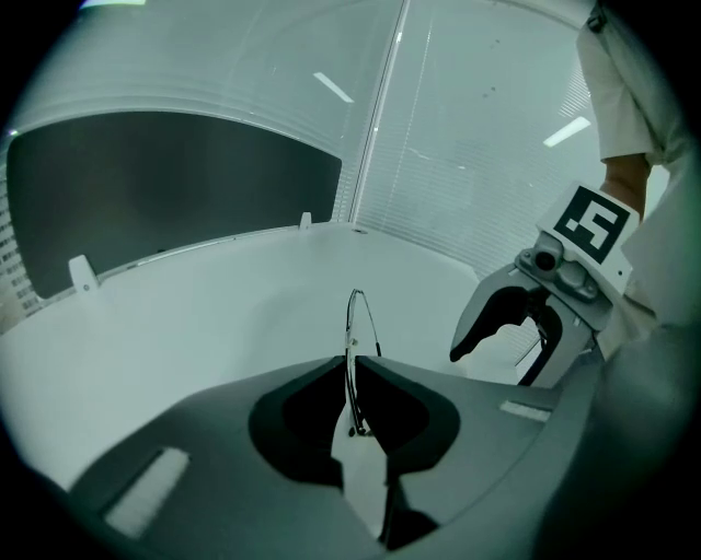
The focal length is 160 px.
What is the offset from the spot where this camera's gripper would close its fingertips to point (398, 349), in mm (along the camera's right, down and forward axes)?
(49, 34, 77)

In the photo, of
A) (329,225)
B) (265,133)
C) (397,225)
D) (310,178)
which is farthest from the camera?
(397,225)

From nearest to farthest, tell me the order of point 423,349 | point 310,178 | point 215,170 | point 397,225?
point 423,349, point 215,170, point 310,178, point 397,225

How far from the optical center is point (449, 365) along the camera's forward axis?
0.174m

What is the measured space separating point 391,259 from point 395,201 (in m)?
0.402

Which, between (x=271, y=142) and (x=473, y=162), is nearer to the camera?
(x=271, y=142)

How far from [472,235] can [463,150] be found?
1.188 feet

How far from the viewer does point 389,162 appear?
25.67 inches

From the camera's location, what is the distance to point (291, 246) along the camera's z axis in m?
0.377

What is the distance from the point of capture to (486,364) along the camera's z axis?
0.180 meters

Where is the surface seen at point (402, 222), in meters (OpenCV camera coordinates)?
(0.237, -0.257, 0.723)

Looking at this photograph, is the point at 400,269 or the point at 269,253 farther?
the point at 400,269

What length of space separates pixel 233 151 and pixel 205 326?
12.81 inches

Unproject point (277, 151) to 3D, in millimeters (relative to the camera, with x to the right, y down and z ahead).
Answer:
(-175, -302, 317)

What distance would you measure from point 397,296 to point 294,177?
0.405 meters

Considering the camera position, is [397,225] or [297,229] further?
[397,225]

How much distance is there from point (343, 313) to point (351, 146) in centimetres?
69.4

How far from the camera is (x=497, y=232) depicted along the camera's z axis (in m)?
0.541

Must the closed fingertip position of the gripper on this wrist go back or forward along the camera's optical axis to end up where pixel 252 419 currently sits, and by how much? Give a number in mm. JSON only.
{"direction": "back", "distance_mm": 71}

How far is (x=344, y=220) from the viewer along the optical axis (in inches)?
30.81

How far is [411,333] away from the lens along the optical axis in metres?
0.216

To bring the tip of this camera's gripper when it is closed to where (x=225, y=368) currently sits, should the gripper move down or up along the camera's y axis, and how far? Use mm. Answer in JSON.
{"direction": "down", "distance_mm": 30}

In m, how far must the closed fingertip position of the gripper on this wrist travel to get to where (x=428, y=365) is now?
0.114

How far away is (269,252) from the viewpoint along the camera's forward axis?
32.8cm

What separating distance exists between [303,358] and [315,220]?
509 mm

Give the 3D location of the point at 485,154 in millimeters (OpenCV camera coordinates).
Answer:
(540, -497, 458)

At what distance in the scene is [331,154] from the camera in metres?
0.471
